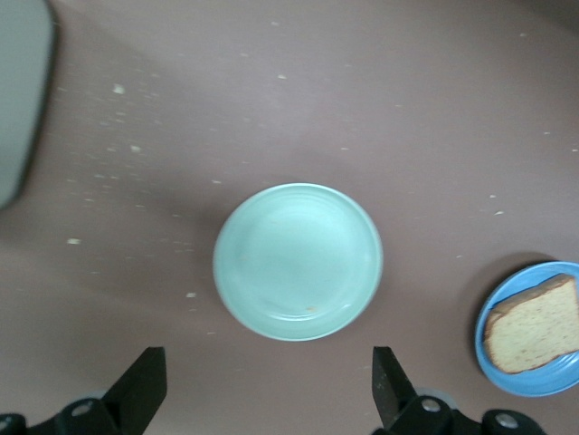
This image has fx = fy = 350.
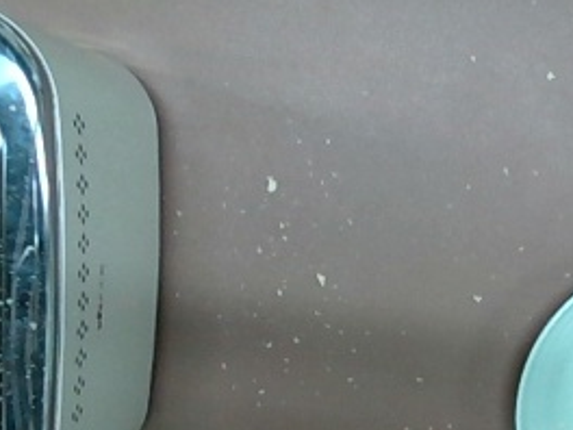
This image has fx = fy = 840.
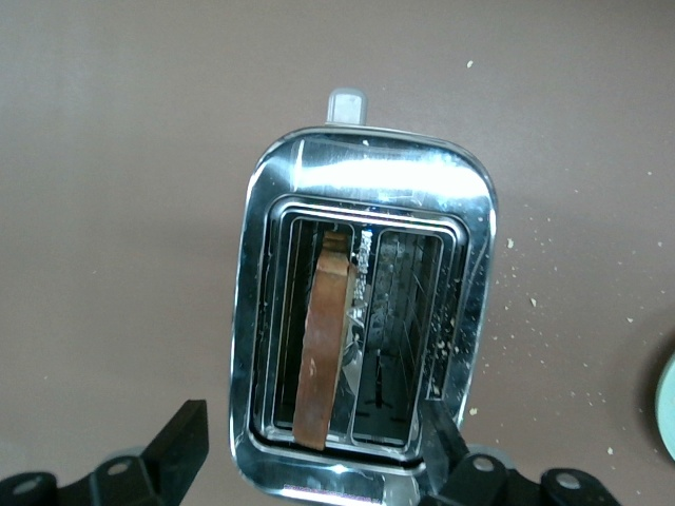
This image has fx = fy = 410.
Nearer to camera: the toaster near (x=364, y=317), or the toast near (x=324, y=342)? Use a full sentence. Between the toast near (x=324, y=342) and the toaster near (x=364, y=317), the nearer to the camera turns out to be the toast.
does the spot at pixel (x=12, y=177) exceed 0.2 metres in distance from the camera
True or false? true
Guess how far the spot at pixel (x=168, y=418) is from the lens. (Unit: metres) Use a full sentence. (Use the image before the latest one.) The camera is separated from the spot at pixel (x=168, y=418) by 0.54 metres.
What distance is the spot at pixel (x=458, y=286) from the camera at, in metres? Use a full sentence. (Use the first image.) The scene depth at the spot at pixel (x=458, y=286) is 0.47 metres.
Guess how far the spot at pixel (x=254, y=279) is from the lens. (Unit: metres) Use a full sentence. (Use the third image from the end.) Along the camera's viewing axis, the spot at pixel (x=254, y=279) is 0.44 metres out.
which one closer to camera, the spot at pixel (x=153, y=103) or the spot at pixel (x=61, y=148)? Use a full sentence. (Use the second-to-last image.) Between the spot at pixel (x=153, y=103) and the spot at pixel (x=61, y=148), the one more in the foreground is the spot at pixel (x=61, y=148).
